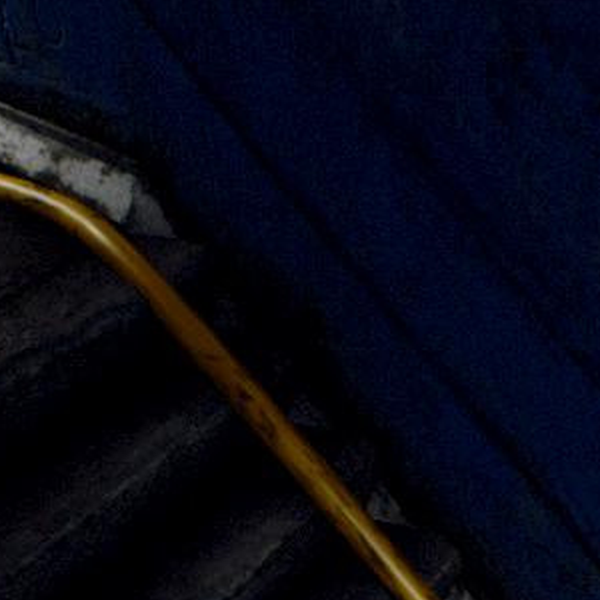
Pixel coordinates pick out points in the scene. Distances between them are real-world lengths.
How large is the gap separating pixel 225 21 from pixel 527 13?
0.56 m

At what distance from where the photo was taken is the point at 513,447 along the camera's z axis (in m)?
1.23

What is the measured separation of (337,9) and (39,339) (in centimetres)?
84

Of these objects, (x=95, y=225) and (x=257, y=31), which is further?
(x=95, y=225)

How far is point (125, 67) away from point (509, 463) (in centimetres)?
118

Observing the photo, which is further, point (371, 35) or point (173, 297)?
point (173, 297)

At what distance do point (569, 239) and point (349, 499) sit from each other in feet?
2.32

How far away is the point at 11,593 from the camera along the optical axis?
3.55 feet

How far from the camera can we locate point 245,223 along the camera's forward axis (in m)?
1.47

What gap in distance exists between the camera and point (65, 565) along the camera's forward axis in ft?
3.84

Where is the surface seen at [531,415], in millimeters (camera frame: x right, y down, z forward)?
(402, 212, 1162)

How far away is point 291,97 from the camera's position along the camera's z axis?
47.6 inches

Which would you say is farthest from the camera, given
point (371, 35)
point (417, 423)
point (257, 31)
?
point (417, 423)

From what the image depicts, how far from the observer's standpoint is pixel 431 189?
3.60 feet

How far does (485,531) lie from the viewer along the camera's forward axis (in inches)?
55.0

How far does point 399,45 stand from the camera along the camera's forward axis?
1.02 meters

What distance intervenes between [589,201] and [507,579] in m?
0.91

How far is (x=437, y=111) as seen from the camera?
1.03 meters

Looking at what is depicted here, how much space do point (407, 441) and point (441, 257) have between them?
49 centimetres

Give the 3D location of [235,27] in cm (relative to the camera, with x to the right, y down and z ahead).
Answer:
(-12, -47, 123)

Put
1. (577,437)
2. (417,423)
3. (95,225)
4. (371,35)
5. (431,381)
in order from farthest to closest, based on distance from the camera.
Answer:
(95,225)
(417,423)
(431,381)
(577,437)
(371,35)

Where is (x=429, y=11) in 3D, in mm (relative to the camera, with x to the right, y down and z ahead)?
(165, -375, 971)

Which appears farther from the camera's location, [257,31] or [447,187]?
[257,31]
